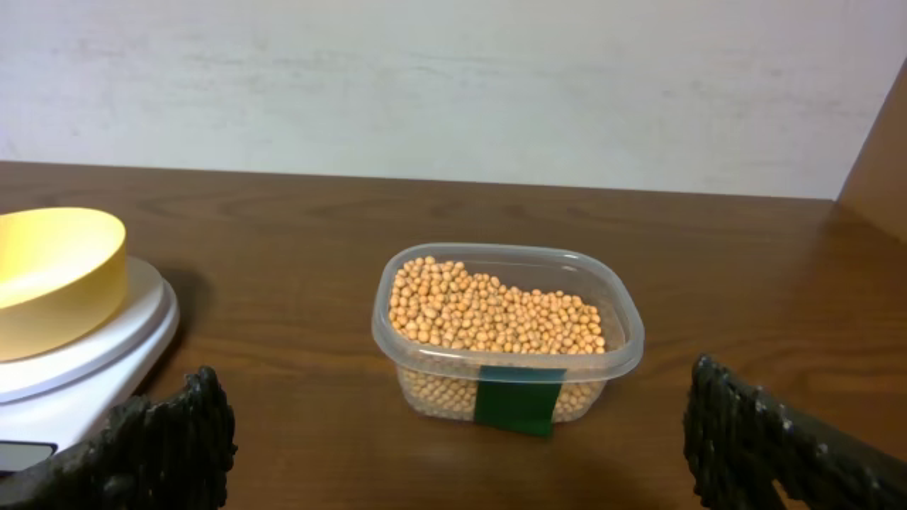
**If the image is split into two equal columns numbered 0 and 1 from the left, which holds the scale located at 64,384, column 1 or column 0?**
Column 0

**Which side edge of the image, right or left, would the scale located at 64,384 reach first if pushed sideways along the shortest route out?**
Left

